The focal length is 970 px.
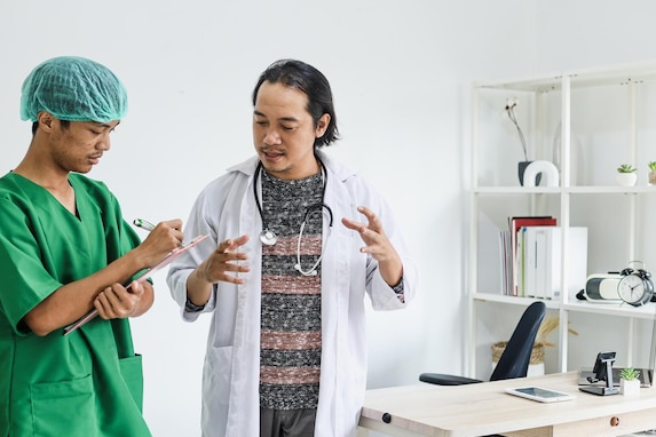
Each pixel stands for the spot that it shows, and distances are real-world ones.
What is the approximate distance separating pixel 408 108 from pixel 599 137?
2.72ft

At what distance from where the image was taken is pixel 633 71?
362cm

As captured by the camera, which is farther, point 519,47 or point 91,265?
point 519,47

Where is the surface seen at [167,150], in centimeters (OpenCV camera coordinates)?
(-55, -23, 331)

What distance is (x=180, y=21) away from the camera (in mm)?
3314

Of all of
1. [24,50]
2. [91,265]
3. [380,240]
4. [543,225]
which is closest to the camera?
[91,265]

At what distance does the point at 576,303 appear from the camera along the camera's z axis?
147 inches

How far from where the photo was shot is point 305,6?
3.64 meters

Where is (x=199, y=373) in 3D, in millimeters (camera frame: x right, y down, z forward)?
(-449, 543, 3403)

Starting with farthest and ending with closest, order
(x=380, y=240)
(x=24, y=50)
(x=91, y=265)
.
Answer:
1. (x=24, y=50)
2. (x=380, y=240)
3. (x=91, y=265)

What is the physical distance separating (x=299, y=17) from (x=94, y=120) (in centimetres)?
193

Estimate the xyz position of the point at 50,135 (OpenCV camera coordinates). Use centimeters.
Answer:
(-51, -15, 180)

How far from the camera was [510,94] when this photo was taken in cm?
430

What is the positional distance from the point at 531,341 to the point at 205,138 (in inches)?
51.7

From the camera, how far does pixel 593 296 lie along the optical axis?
370 cm

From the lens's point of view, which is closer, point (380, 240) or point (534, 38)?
point (380, 240)

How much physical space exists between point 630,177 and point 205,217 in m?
1.89

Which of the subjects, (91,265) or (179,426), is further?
(179,426)

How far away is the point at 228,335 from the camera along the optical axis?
2365 mm

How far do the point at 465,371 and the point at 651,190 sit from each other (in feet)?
3.90

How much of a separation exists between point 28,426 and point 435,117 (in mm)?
2653

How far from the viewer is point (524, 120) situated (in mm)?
4352

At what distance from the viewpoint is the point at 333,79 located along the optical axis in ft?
12.2
